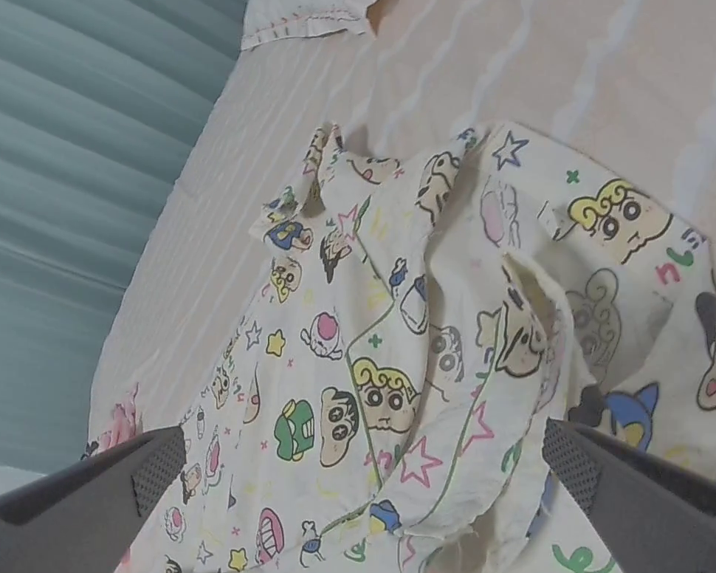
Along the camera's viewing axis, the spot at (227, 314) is 457 millimeters out.
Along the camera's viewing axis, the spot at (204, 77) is 1324 millimeters out.
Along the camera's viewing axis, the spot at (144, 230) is 1538 millimeters out.
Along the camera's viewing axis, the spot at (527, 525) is 138 millimeters out.
